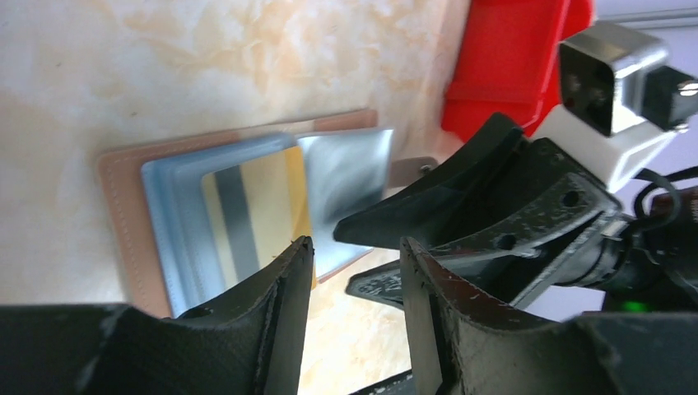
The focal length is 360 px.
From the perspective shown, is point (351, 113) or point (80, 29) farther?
point (351, 113)

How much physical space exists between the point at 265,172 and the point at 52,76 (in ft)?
0.262

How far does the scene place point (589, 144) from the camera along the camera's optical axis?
178 millimetres

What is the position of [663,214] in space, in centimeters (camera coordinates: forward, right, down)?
(19.4, 17.0, 0.9)

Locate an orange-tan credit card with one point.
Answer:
(257,204)

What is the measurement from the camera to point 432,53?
0.921 ft

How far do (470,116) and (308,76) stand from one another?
16.2cm

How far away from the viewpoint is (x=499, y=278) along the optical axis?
18.7 centimetres

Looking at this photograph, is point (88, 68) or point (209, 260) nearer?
point (88, 68)

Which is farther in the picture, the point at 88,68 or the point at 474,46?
the point at 474,46

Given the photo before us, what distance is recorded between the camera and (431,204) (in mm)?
210

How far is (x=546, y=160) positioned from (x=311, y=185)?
125 mm

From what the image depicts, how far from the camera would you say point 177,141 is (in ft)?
0.471

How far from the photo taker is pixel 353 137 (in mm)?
202

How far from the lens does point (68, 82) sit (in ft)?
0.370

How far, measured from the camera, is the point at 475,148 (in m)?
0.206

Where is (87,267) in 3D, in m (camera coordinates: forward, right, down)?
(0.128, -0.098, 0.025)

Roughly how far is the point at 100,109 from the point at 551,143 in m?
0.205
